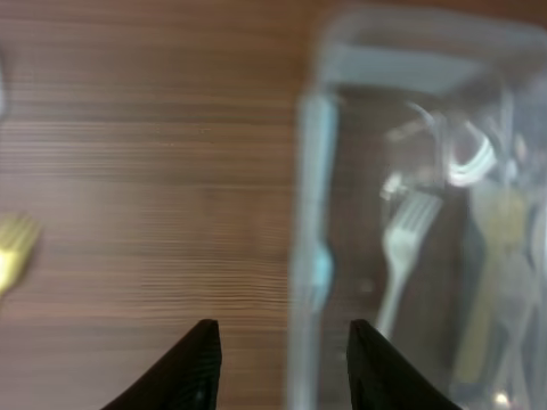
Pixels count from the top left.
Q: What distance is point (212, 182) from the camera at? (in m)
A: 0.266 m.
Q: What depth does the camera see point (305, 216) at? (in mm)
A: 272 mm.
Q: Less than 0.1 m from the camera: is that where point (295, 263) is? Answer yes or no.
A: No.
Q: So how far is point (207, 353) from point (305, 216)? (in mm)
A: 196 mm.
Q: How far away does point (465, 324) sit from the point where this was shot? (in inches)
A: 11.3 in.
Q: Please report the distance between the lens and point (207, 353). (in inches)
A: 3.2 in.
